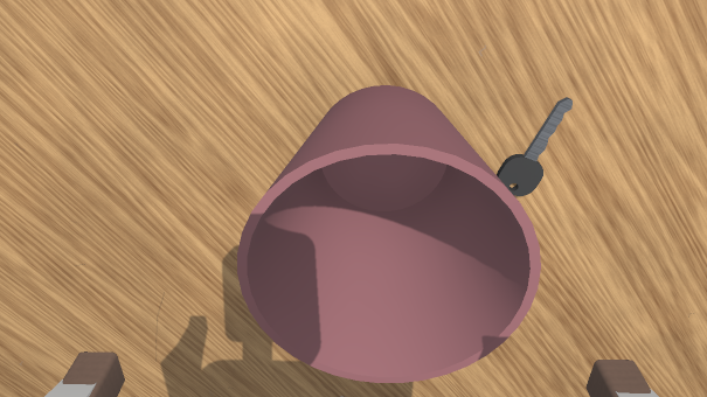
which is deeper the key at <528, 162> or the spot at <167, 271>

The spot at <167, 271>

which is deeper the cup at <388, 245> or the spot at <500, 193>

The cup at <388, 245>

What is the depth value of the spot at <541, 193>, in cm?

~23.8 centimeters

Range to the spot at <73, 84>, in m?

~0.221 meters

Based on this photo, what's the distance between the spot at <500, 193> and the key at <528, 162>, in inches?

~3.9 inches

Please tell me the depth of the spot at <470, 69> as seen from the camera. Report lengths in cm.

~21.0 centimeters

